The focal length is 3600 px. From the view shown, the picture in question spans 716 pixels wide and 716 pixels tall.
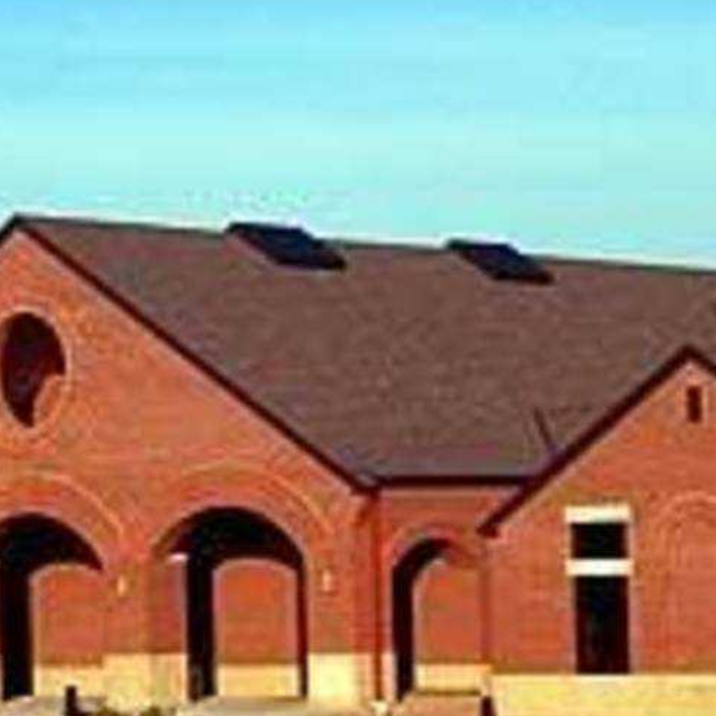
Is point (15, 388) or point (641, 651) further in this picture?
point (15, 388)

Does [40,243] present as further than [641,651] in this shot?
Yes

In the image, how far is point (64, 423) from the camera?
66053 mm

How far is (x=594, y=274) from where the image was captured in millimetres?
74958

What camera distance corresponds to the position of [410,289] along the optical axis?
2761 inches

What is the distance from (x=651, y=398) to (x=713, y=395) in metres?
1.21

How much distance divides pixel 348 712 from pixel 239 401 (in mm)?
5793

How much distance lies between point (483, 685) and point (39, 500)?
10.5 m

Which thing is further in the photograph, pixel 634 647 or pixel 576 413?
pixel 576 413

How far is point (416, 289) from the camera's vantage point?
231 feet

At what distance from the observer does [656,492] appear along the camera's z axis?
55.4 metres

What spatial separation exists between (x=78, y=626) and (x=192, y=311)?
6737 mm

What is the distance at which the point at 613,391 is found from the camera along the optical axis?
69144mm

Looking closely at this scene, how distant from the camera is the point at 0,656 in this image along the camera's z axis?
222 ft

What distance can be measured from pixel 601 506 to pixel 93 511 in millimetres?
12653

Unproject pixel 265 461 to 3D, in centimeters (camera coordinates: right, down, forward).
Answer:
(-161, 181, 6286)

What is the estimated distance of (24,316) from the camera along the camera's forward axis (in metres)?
66.5

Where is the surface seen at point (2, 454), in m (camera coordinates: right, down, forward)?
(-6.59, 1.79, 66.81)

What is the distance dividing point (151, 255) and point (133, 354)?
10.4 ft

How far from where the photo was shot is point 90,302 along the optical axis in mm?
65299

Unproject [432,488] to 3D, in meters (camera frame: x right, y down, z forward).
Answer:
(1.30, 2.28, 62.93)
